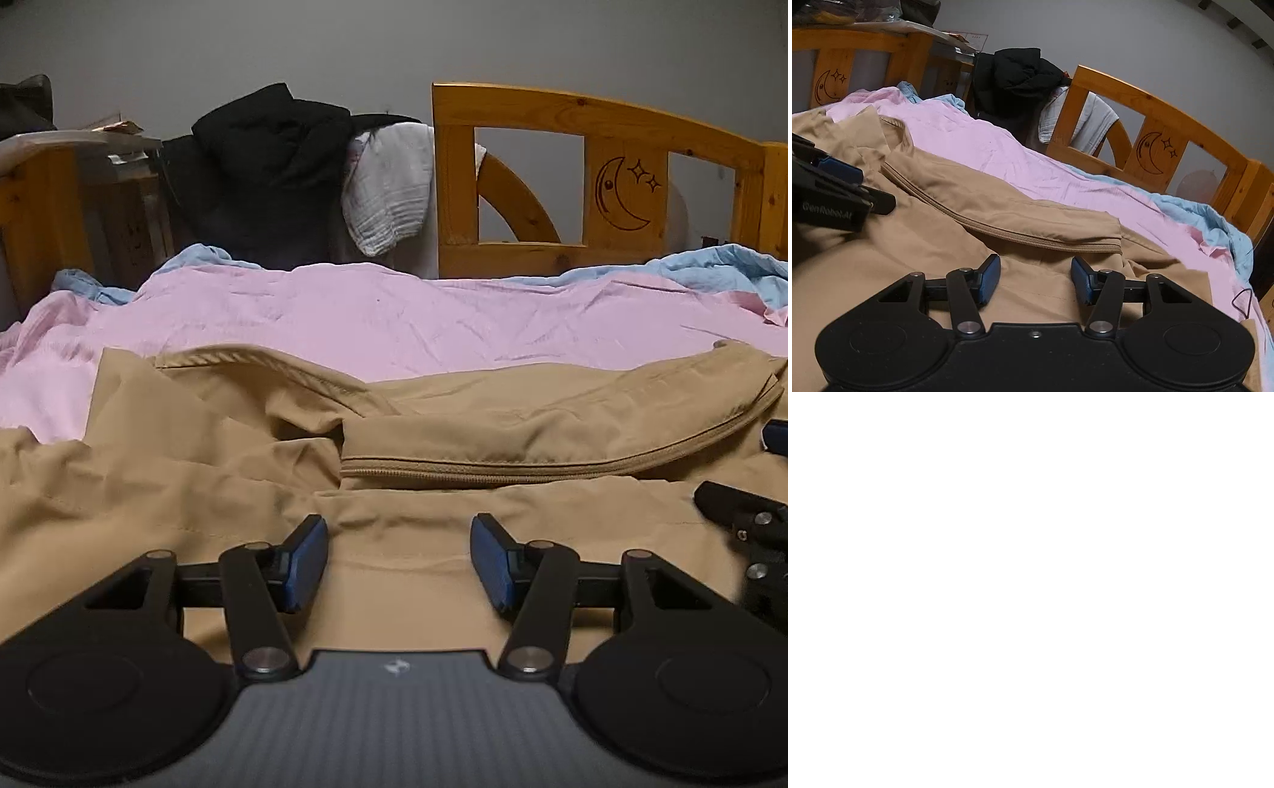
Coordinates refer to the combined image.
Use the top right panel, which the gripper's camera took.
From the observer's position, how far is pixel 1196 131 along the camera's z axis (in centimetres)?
41.2

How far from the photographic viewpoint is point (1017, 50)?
758mm

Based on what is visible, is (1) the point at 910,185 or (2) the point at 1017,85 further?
(2) the point at 1017,85

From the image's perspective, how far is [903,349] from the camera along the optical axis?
0.137 feet

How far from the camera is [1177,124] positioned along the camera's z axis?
424 millimetres

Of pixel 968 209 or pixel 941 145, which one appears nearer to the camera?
pixel 968 209

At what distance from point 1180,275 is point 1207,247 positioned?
0.25 meters

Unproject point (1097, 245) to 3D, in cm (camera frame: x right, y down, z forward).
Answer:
(4.3, 2.5, 15.5)

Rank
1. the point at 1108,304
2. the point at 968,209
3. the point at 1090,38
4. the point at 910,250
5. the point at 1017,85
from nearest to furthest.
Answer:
the point at 1108,304
the point at 910,250
the point at 968,209
the point at 1017,85
the point at 1090,38

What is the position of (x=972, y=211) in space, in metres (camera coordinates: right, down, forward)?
(-0.048, 0.001, 0.163)

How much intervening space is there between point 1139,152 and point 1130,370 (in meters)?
0.53

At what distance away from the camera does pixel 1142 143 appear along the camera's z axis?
47.1 centimetres

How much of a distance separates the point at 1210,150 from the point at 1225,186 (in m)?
0.11

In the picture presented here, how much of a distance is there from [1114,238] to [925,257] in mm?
135

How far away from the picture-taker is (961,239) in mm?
150

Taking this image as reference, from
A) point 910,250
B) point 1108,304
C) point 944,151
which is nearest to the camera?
point 1108,304

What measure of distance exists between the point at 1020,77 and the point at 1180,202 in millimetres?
662

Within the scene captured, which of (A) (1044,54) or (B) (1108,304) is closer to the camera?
(B) (1108,304)

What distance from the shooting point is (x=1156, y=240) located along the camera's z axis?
1.094 feet

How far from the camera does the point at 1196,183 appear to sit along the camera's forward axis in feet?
5.76

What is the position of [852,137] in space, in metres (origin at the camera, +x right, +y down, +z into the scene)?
(-0.256, -0.102, 0.223)

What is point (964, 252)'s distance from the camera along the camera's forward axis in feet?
0.47

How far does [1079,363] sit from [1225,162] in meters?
0.62
